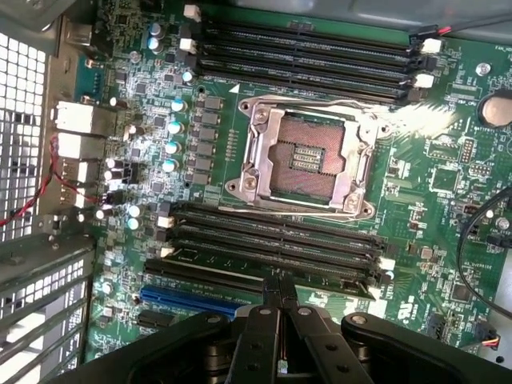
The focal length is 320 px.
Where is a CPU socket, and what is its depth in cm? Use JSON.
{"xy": [310, 148], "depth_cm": 21.0}
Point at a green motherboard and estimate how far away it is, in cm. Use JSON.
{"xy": [442, 163], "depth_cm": 20.4}
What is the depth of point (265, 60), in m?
0.206
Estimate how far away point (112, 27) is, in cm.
21.7
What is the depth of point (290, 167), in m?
0.212
